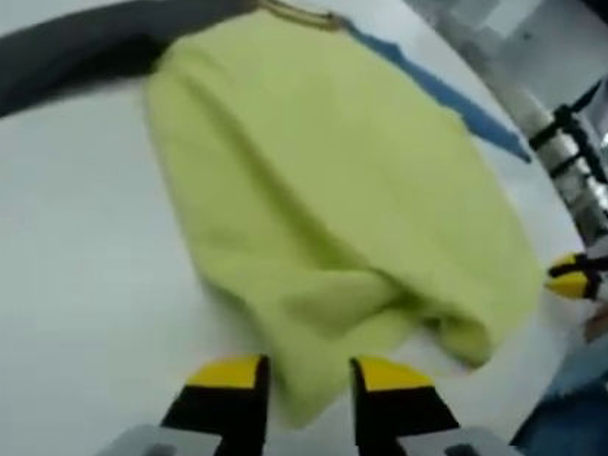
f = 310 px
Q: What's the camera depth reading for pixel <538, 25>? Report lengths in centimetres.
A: 288.7 cm
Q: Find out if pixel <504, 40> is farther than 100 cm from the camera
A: yes
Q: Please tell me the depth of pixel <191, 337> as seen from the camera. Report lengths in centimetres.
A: 11.4 cm
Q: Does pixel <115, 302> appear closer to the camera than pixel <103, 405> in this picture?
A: no
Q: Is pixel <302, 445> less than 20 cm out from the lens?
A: yes
